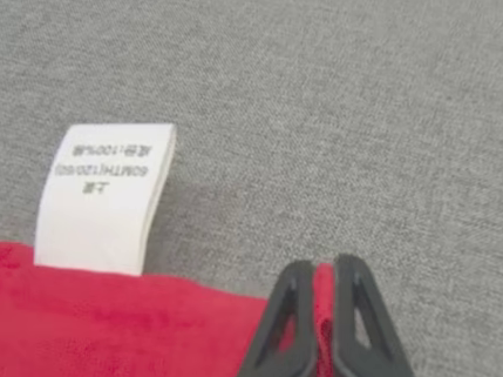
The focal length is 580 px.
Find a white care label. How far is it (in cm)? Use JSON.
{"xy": [104, 197], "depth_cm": 11.5}
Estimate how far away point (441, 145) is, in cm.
14.9
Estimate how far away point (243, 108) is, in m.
0.156
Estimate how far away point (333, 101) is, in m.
0.158
